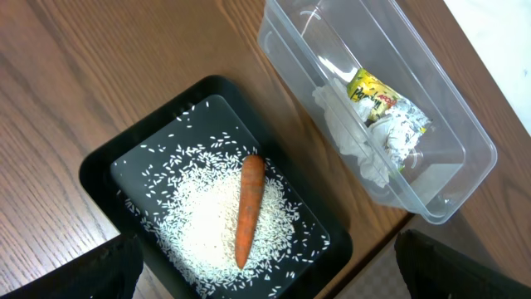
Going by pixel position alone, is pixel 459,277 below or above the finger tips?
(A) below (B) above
A

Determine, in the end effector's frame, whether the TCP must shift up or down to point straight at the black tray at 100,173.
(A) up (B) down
B

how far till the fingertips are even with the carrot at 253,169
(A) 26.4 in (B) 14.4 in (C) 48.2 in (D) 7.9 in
D

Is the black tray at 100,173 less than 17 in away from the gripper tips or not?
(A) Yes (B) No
A

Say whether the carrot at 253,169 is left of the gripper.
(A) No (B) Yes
B

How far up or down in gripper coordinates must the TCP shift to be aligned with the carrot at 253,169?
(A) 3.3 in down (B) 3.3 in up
A

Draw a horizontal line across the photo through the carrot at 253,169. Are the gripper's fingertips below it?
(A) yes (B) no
A

